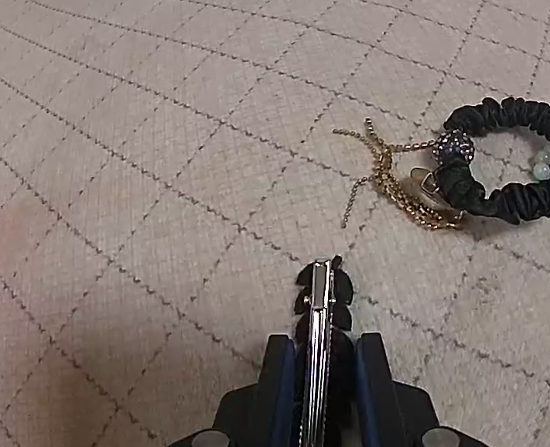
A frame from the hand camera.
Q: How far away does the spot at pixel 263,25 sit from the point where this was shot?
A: 0.221 m.
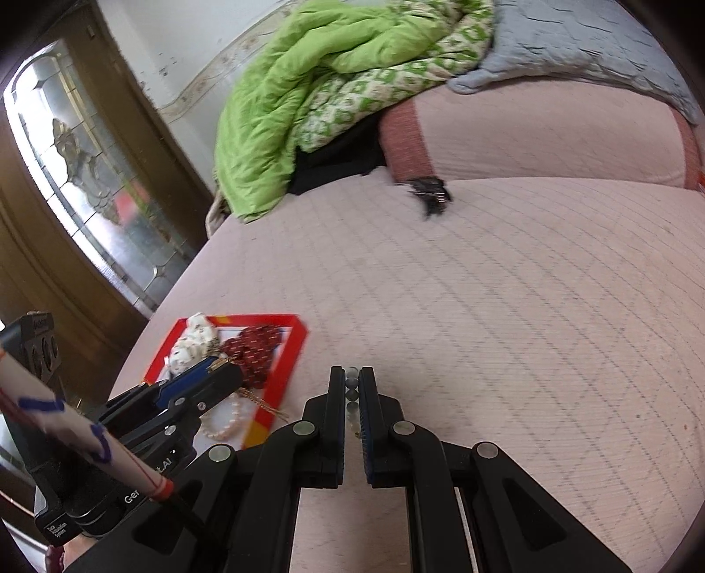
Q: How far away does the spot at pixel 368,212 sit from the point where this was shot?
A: 0.455 m.
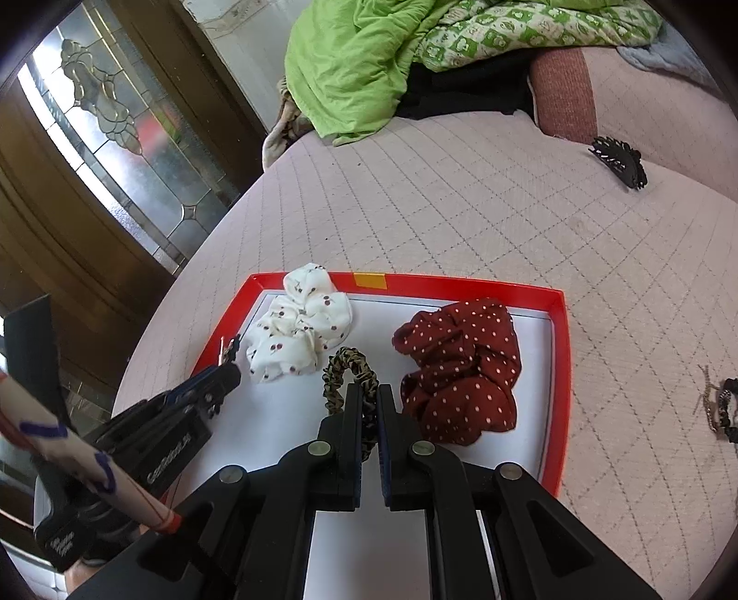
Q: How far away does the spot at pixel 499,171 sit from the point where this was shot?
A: 0.274 m.
